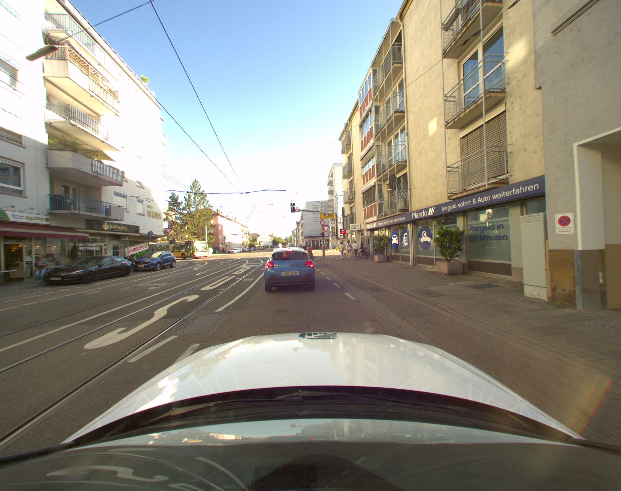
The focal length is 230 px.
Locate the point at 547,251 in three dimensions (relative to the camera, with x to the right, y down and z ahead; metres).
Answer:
(4.91, 0.15, 4.90)

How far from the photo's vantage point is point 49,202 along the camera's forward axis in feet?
47.1

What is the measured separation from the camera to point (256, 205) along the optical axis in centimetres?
2232

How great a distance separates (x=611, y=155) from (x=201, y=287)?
1169 centimetres

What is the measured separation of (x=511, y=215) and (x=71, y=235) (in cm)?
2297

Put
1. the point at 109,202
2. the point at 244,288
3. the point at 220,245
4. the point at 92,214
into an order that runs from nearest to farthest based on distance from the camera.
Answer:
the point at 244,288
the point at 92,214
the point at 109,202
the point at 220,245

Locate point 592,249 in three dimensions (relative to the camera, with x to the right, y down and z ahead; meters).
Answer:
(5.22, 0.11, 4.36)

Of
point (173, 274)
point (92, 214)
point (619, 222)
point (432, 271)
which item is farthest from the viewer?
point (92, 214)

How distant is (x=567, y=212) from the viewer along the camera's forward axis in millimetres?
4573

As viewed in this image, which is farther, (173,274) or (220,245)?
(220,245)

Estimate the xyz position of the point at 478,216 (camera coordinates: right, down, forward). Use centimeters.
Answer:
(650, -109, 922)

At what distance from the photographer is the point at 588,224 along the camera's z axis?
4396 mm

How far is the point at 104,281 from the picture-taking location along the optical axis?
13395 mm

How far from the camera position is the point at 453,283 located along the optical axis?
289 inches

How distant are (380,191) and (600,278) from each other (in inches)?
506

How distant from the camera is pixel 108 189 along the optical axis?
1920cm

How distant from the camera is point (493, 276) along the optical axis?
790 centimetres

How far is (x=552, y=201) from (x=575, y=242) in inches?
35.2

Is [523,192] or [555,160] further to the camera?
[523,192]

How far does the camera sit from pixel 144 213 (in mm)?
23844

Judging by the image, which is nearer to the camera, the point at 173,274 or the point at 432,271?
the point at 432,271

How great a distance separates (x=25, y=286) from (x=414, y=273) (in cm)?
1834

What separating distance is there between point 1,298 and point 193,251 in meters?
27.5
